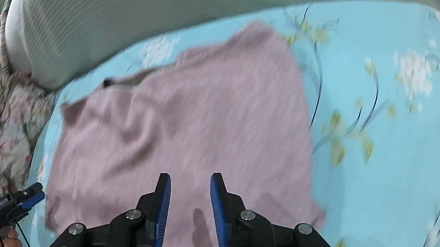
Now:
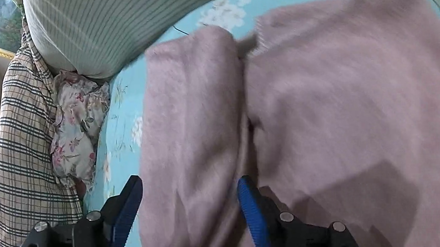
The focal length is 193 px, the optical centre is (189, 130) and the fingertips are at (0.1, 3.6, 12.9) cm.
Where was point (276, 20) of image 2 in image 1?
[189, 53]
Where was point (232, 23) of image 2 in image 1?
[163, 55]
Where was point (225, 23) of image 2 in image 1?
[159, 54]
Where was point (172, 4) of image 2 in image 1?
[126, 35]
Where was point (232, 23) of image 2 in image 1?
[163, 54]
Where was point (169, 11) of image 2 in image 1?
[123, 39]
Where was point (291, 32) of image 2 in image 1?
[191, 60]
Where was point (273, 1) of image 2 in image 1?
[193, 42]
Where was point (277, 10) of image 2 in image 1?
[192, 47]
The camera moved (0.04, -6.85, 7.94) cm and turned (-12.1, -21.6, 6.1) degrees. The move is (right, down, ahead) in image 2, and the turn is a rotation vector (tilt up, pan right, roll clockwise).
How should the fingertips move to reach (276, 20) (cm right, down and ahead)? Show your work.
Same point in image 1: (189, 53)
Lens distortion: too large to triangulate
Estimated depth ≈ 13.5 cm
Right of the camera ≈ 7.6 cm
Down from the camera ≈ -9.6 cm
From the fingertips = (right, down, depth) − fingertips = (7.6, -9.6, 13.5) − (0.1, 3.6, 12.9) = (7.5, -13.2, 0.6) cm
Would the fingertips close on that exact spot? no
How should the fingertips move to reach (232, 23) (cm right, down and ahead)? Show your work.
Same point in image 1: (163, 55)
Lens distortion: too large to triangulate
Estimated depth ≈ 18.4 cm
Right of the camera ≈ 4.8 cm
Down from the camera ≈ -11.8 cm
From the fingertips = (right, down, depth) − fingertips = (4.8, -11.8, 18.4) − (0.1, 3.6, 12.9) = (4.7, -15.4, 5.5) cm
Would the fingertips close on that exact spot? no
